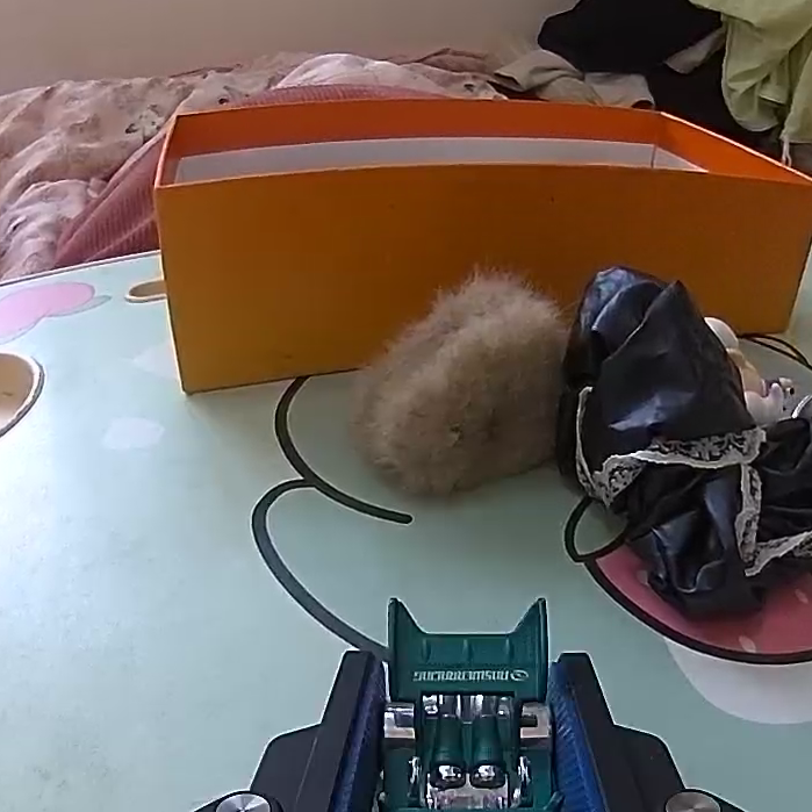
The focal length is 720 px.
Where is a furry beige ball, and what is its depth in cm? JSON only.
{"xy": [453, 410], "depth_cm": 15.8}
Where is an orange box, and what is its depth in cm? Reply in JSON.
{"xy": [311, 227], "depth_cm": 18.2}
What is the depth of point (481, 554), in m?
0.159
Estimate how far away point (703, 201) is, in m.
0.213
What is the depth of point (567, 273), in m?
0.217
